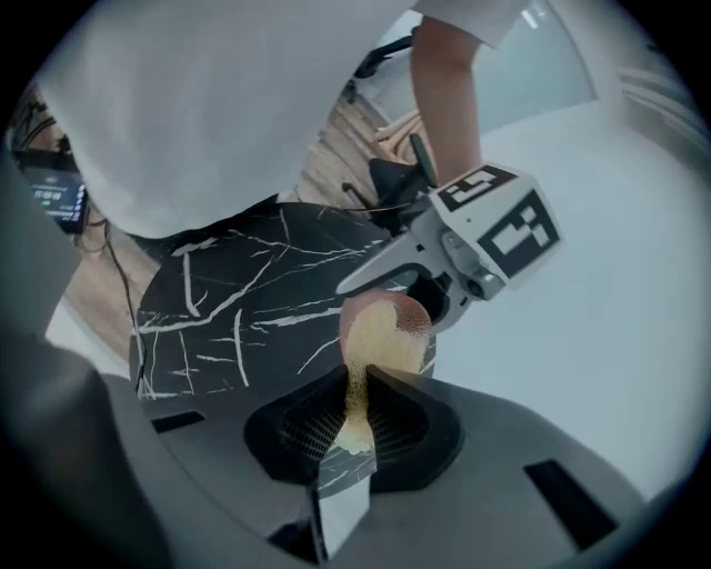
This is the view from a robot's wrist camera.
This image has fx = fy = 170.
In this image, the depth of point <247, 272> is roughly 25.1 cm.
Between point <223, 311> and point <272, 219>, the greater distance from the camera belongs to point <272, 219>.
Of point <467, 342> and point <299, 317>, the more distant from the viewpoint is point <467, 342>.
